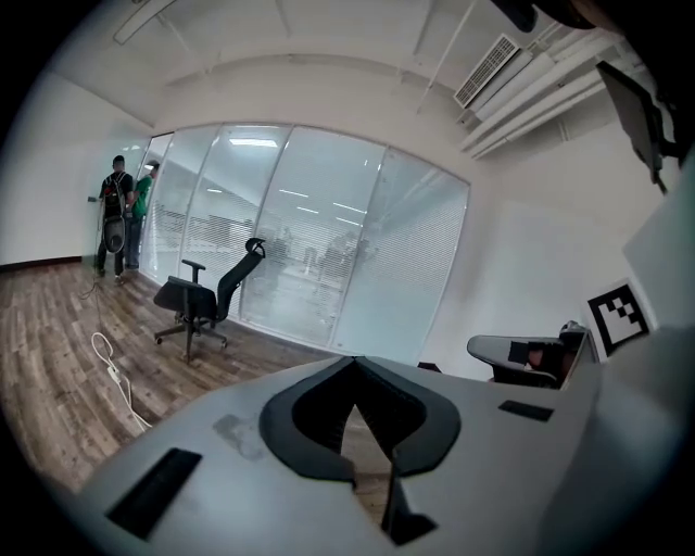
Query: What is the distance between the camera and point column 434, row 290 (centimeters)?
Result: 167.1cm.
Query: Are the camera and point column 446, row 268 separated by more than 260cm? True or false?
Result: False.
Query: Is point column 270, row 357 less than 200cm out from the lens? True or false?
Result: True.
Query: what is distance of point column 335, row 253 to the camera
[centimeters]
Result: 158.3cm.
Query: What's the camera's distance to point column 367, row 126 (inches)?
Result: 54.5in.
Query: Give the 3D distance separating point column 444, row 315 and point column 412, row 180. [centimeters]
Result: 151.6cm.
